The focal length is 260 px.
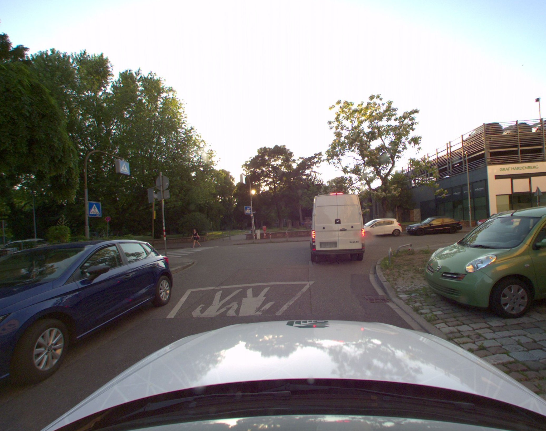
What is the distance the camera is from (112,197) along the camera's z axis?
29403 mm

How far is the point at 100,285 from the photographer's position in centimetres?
387

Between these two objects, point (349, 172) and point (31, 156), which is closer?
point (31, 156)

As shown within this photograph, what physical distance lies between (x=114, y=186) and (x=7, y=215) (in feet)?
64.1

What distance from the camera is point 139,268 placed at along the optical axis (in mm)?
4699

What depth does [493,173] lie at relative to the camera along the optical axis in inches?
852

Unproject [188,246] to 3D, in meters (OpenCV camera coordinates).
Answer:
(-7.62, 2.85, 24.66)

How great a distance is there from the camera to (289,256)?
39.2 feet

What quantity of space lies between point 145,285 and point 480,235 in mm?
6157

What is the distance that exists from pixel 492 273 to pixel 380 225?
19.1 meters

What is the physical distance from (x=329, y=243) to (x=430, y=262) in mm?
4457

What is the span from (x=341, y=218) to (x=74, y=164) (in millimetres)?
8100

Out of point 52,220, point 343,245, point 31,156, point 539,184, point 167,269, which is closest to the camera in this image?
point 167,269

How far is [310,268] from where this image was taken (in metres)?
8.59

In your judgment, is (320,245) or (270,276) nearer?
(270,276)

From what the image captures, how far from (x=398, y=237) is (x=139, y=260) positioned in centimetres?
1781

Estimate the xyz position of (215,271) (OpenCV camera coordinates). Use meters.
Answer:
(-1.97, 1.94, 9.25)

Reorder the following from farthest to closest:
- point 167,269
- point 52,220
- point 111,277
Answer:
point 52,220, point 167,269, point 111,277

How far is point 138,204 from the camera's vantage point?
109 ft

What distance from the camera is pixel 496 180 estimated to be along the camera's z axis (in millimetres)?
21620

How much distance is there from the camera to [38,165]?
7197 mm

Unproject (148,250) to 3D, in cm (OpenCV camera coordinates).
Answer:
(-247, 70, 551)
